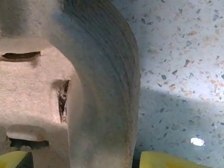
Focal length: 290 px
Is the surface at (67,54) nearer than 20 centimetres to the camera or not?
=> Yes.
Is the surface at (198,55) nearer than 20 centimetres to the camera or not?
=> Yes.
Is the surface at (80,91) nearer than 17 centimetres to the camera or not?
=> Yes.
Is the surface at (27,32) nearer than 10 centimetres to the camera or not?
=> Yes.
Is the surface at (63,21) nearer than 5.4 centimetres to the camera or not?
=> No.
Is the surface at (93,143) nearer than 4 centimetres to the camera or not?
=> No.
